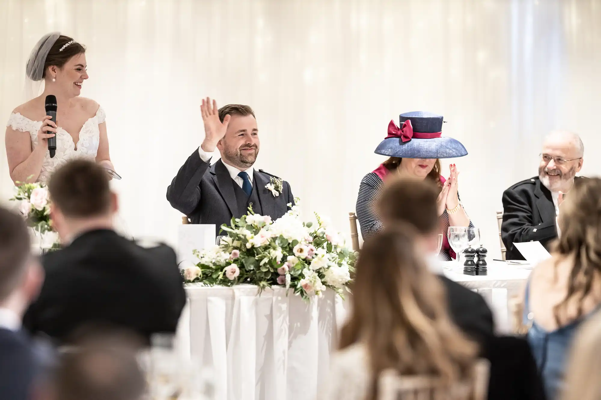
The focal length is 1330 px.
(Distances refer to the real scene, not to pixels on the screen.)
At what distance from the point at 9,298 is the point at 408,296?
2.85 ft

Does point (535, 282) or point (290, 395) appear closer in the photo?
point (535, 282)

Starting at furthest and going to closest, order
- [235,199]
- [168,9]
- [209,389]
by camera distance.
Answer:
[168,9]
[235,199]
[209,389]

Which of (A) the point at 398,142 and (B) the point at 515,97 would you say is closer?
(A) the point at 398,142

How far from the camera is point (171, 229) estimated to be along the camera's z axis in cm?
1197

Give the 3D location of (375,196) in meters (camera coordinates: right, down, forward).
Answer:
(0.48, -0.02, 8.45)

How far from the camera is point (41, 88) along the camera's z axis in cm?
947

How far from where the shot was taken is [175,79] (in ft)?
39.6

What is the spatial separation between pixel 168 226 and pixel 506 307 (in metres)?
5.87

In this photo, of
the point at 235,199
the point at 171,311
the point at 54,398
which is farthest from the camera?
the point at 235,199

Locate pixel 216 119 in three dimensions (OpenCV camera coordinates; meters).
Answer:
(-0.49, -0.47, 7.74)

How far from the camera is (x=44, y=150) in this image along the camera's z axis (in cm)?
781

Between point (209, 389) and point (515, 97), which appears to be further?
point (515, 97)

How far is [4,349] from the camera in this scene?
2.66 meters

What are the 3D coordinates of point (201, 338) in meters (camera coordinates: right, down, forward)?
(-0.44, 0.62, 5.95)

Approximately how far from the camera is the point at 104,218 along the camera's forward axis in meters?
4.11

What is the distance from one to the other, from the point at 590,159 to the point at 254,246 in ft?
24.6

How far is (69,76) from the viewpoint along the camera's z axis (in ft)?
27.8

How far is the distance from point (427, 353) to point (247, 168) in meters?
5.75

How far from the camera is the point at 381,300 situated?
113 inches

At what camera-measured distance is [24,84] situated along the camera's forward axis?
11086 mm

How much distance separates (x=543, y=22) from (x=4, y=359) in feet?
36.1

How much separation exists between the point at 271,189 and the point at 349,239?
4843 millimetres
